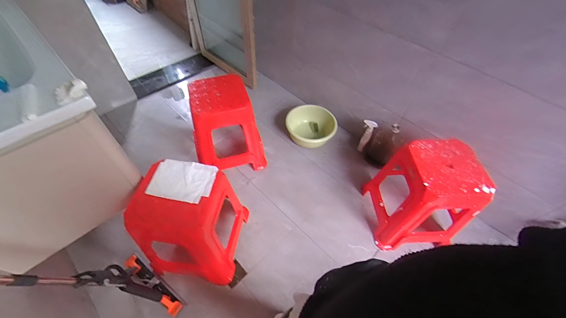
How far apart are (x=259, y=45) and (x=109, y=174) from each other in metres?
1.614

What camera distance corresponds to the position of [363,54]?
1383 mm

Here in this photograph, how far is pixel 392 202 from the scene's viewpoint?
62.58 inches

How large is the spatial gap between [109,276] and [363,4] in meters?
1.565

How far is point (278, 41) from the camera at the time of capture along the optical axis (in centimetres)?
190.4

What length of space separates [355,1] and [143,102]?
5.219 ft

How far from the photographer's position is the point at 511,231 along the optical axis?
1416 mm

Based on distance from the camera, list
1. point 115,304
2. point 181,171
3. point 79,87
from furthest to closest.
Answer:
point 115,304 → point 181,171 → point 79,87

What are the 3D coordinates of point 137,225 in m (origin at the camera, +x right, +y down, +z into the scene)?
(-0.519, 0.239, 0.889)

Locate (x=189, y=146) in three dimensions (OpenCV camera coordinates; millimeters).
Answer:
(-635, -84, 1694)

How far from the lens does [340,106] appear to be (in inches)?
67.57

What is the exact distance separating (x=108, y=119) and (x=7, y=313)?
1.299 metres

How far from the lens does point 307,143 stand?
1642mm

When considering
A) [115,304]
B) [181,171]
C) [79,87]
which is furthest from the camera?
[115,304]

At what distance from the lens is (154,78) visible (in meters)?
2.127

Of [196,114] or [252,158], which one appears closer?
[196,114]

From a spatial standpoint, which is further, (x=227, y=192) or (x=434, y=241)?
(x=434, y=241)

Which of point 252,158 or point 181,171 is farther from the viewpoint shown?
point 252,158

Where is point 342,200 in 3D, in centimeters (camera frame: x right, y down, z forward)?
(35.4, 24.7, 148.8)

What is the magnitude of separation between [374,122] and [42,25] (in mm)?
1916

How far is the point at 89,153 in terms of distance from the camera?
0.772 meters

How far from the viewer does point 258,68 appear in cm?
220.9

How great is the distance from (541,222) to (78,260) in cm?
237.7
